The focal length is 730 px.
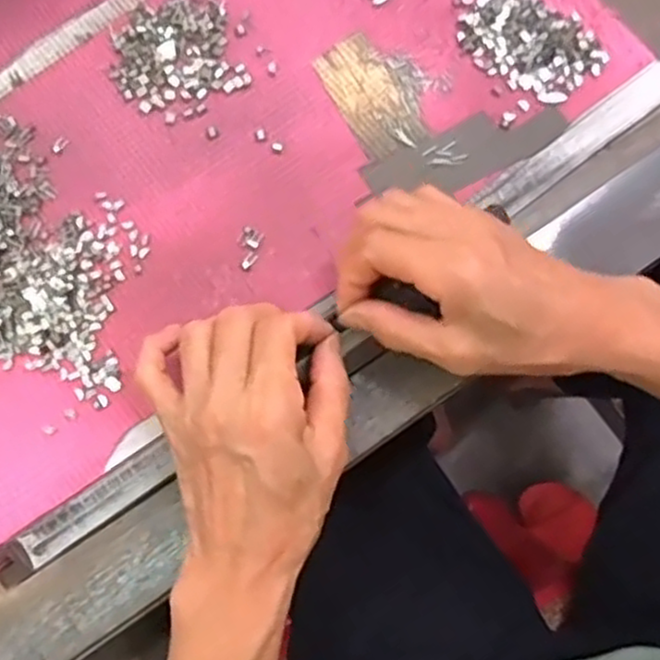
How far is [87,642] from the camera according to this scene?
353 millimetres

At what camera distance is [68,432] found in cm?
36.4

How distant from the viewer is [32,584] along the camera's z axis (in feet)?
1.169

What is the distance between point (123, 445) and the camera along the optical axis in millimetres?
366

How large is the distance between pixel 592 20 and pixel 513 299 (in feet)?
0.687

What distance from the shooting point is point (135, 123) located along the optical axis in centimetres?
40.5

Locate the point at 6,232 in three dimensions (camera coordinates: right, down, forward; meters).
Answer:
(-0.177, -0.053, 0.383)

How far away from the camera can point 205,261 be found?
1.279ft

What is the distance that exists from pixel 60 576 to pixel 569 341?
27.0 cm

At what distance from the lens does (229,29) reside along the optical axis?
420 mm

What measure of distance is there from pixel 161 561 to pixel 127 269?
153 mm

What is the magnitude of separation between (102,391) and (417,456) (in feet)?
1.083

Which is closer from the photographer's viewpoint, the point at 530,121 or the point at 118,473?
the point at 118,473

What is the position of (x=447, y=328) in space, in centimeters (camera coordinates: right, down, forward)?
(5.1, -0.1, 33.3)

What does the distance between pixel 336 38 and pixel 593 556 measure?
410 mm

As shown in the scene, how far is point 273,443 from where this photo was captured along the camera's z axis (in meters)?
0.304

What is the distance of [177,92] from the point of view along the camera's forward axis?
409 millimetres

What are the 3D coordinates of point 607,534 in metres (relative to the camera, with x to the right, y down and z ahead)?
(0.203, 0.152, 0.560)

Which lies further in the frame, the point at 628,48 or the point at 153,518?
the point at 628,48

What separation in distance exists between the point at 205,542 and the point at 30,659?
0.393 feet
